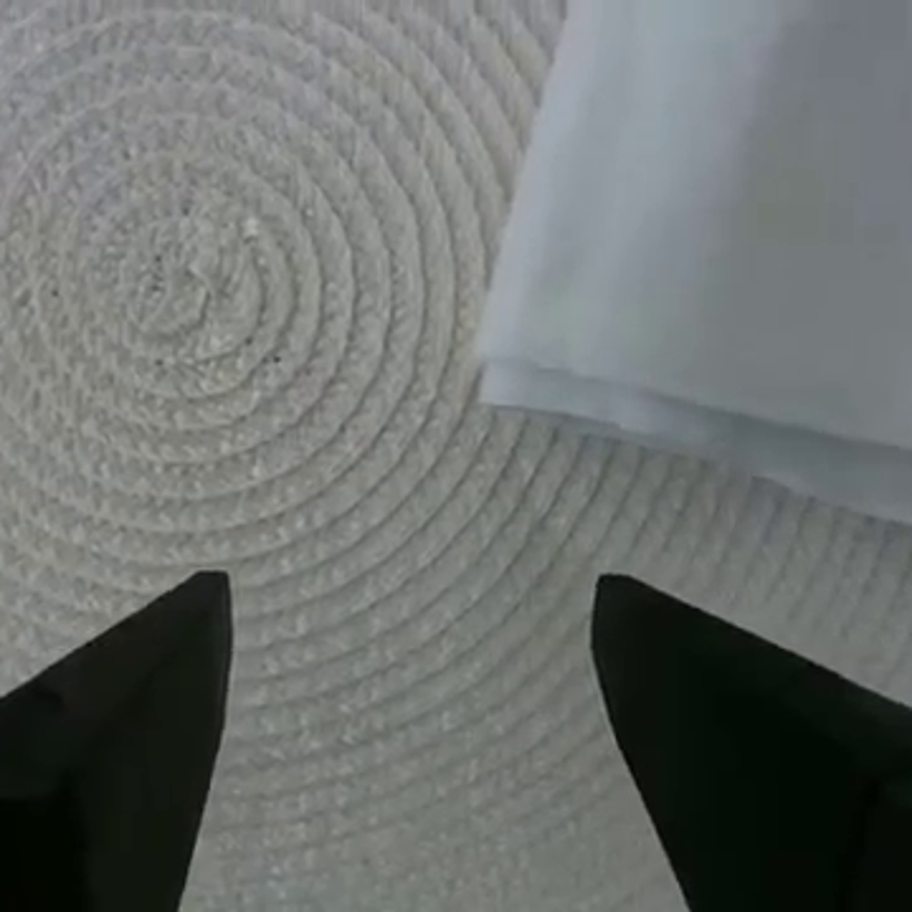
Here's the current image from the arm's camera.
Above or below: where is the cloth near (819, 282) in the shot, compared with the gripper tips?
In the shot, the cloth near (819, 282) is above the gripper tips.
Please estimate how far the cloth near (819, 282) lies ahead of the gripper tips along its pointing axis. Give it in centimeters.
Approx. 6 centimeters.
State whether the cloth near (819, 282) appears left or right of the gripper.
The cloth near (819, 282)? right.
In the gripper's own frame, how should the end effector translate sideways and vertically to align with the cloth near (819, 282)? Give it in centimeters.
You'd move 8 centimeters to the right and 4 centimeters up.
